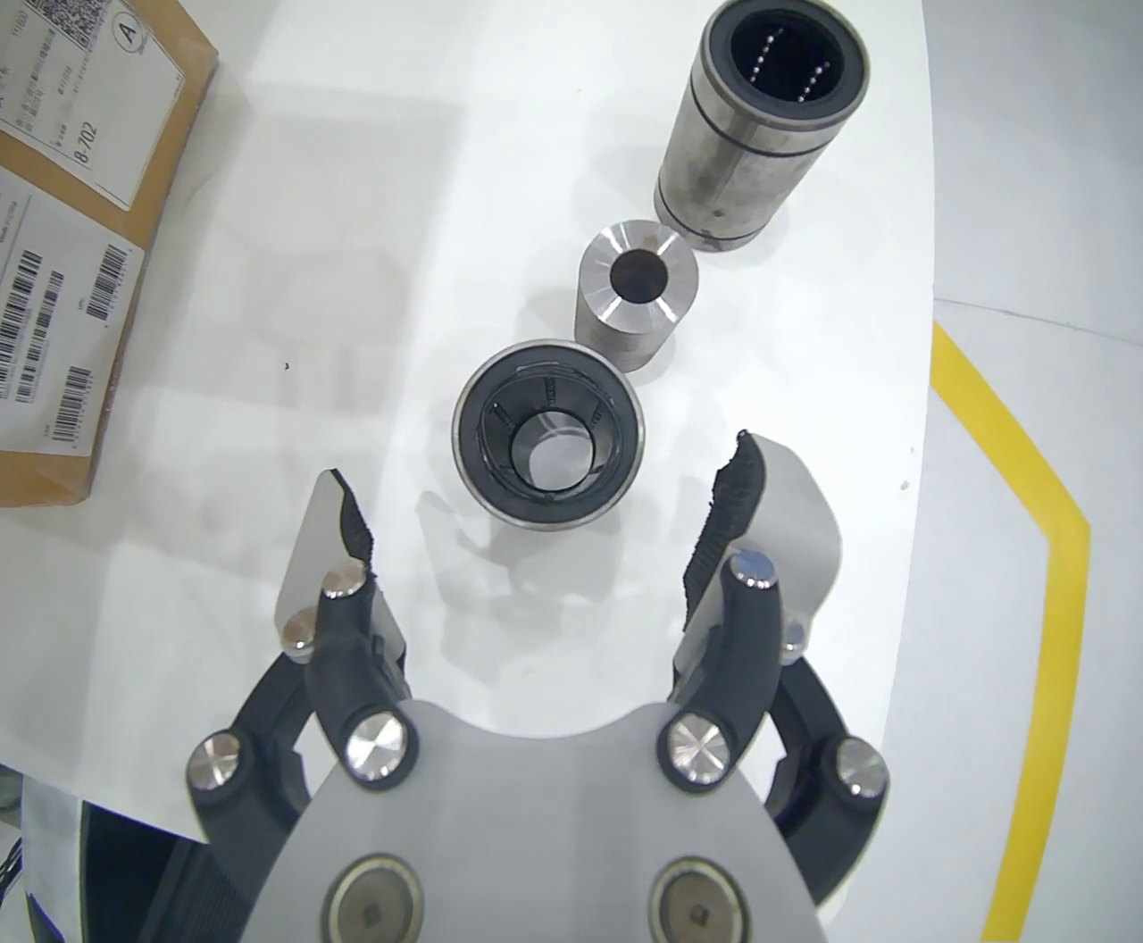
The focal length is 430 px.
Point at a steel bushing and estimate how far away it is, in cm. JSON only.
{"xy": [635, 295], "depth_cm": 14.2}
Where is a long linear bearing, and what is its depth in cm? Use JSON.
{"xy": [761, 136], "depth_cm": 11.7}
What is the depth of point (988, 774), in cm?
69.5
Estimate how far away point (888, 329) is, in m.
0.176
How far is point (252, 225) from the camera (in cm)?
19.0
